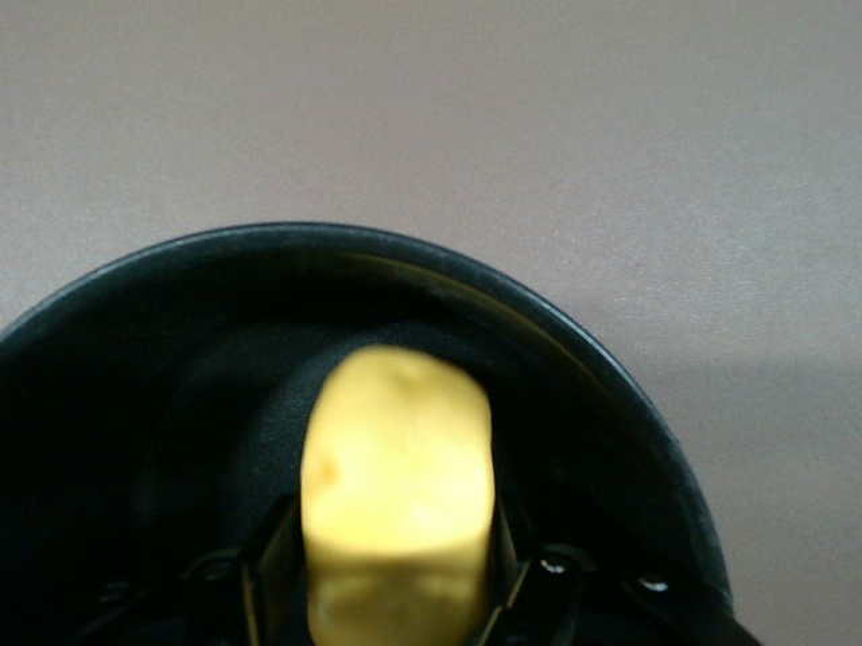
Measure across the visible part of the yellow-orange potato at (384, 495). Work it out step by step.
Actual span ≈ 4.9 cm
Edge pixels: (301, 495), (494, 495)
Span in pixels = 494 - 301 = 193 px
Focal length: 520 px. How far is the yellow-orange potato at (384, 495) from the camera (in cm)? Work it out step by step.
Depth = focal length × actual span / span in pixels = 520 × 4.9 / 193 = 13.2 cm
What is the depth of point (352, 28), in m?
0.182
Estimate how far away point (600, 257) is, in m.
0.180
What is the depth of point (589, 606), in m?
0.105
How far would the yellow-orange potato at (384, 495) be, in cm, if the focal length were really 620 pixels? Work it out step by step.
Depth = focal length × actual span / span in pixels = 620 × 4.9 / 193 = 15.7 cm
